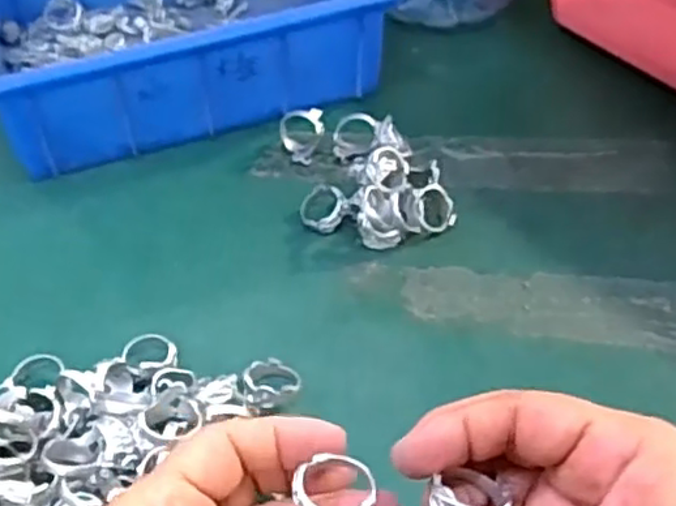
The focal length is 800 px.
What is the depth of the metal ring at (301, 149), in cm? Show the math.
Edges: (303, 109), (303, 165)
Actual span: about 3.2 cm
Span in the image = 165 - 109 = 56 px
Distance from the camera = focal length * actual span / span in the image = 800 * 3.2 / 56 = 45.7 cm
